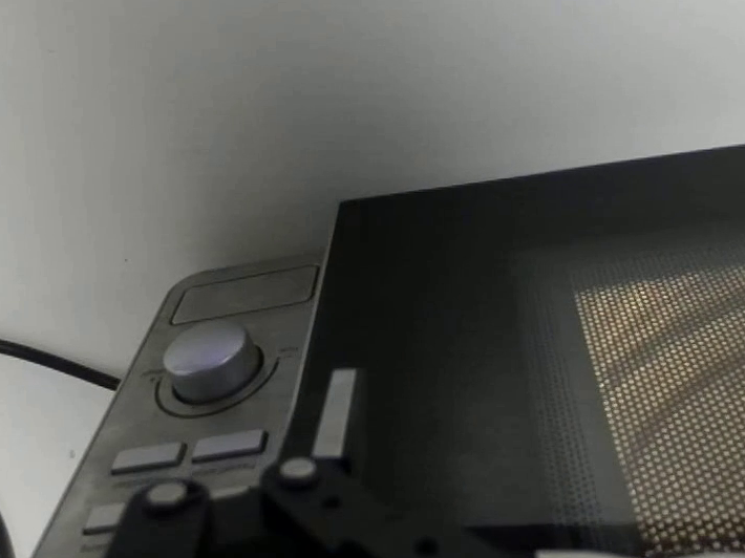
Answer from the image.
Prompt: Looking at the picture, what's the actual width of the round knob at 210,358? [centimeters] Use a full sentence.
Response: To fit around the round knob at 210,358, the fingers should spread 2.9 cm.

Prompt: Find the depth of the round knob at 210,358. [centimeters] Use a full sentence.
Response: The round knob at 210,358 has a depth from the camera of 24.2 cm.

